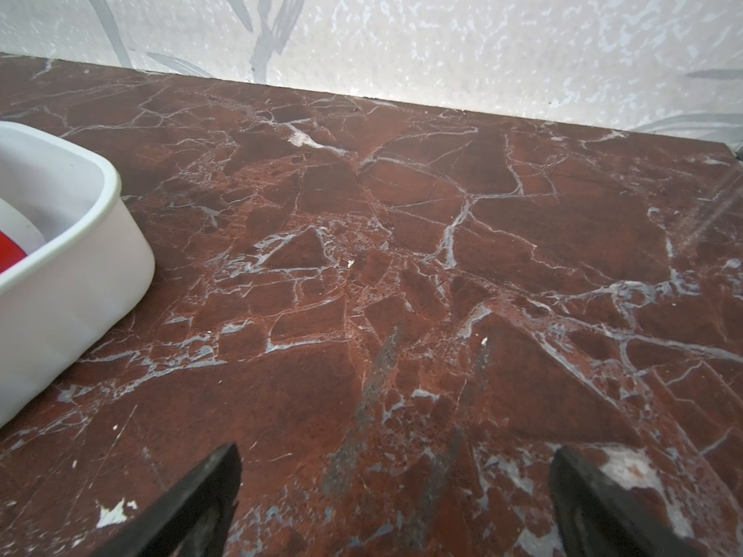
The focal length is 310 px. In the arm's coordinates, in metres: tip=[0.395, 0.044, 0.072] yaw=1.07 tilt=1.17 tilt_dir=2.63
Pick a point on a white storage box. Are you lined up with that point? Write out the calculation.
White storage box: pixel (29, 321)
Where the gripper would land, going straight down: (389, 495)
Offset right in the image: about -0.162 m
Offset up in the image: about 0.053 m
Image right, in the arm's axes = (cos(yaw), sin(yaw)) = (cos(1.07), sin(1.07)) = (0.480, 0.877)
Image up, in the arm's axes = (-sin(yaw), cos(yaw)) = (-0.877, 0.480)
Move = offset right * image right + offset up * image up = -0.162 * (0.480, 0.877) + 0.053 * (-0.877, 0.480) = (-0.124, -0.117) m
New position = tip + move = (0.395, 0.044) + (-0.124, -0.117) = (0.271, -0.073) m
Distance to move = sqrt((-0.124)^2 + (-0.117)^2) = 0.170 m
Lined up (within 0.02 m)? 0.170 >= 0.02, so no
